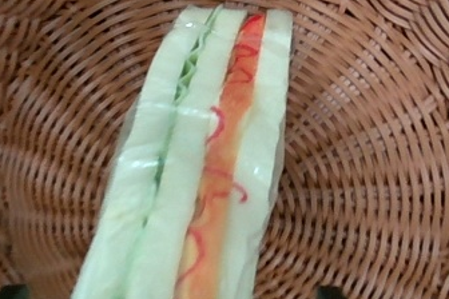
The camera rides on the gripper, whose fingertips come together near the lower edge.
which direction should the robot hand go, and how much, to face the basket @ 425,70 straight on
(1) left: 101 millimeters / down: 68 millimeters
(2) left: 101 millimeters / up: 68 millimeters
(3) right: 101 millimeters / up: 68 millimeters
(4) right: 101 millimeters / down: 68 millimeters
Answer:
3
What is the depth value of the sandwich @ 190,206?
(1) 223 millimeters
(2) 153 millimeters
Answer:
2
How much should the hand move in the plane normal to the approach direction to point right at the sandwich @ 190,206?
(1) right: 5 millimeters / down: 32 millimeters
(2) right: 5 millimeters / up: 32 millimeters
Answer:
2
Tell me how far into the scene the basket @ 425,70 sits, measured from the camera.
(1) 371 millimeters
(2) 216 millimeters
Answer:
2
